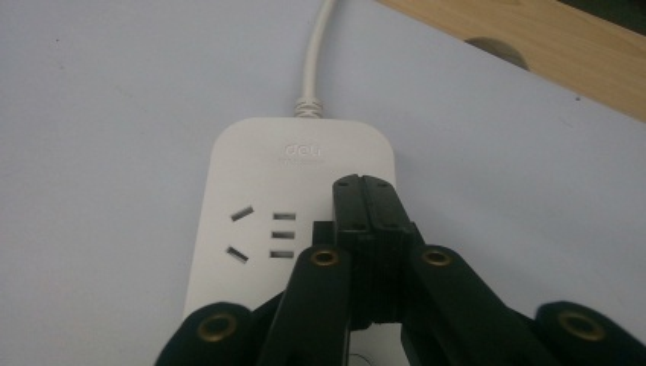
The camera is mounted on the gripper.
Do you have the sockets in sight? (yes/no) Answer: Yes.
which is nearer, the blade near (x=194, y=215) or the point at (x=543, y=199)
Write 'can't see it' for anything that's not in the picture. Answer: can't see it
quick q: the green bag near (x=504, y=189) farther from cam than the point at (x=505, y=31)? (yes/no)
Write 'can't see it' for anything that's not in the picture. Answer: can't see it
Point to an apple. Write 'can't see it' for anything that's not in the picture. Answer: can't see it
